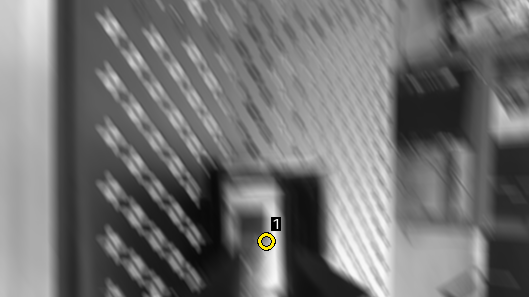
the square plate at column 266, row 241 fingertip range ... 4.8 centimetres
